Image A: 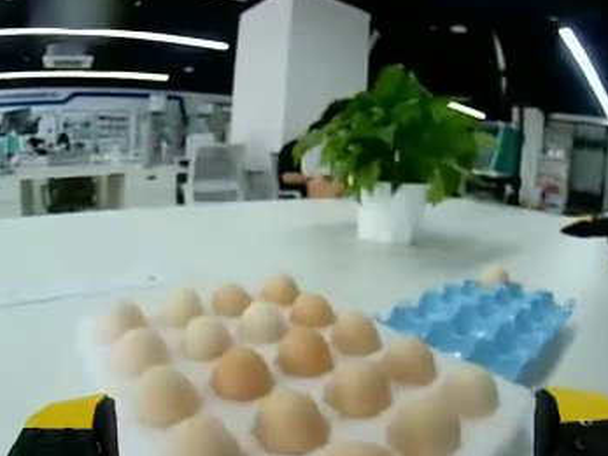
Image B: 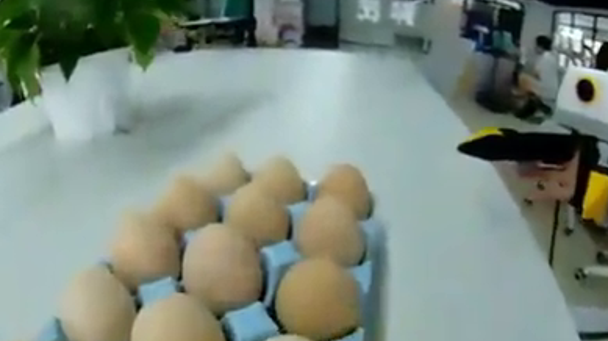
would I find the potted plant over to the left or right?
left
